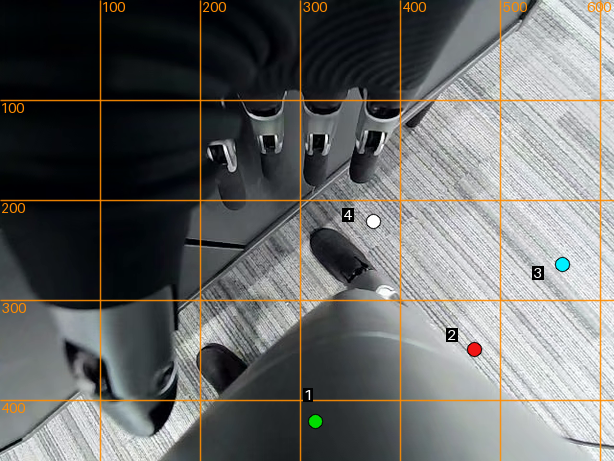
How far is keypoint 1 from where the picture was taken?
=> 10.2 centimetres
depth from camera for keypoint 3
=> 52.1 centimetres
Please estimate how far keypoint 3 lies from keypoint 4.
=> 32.4 centimetres
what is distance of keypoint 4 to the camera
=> 57.1 centimetres
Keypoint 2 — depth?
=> 52.8 centimetres
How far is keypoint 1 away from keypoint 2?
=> 54.0 centimetres
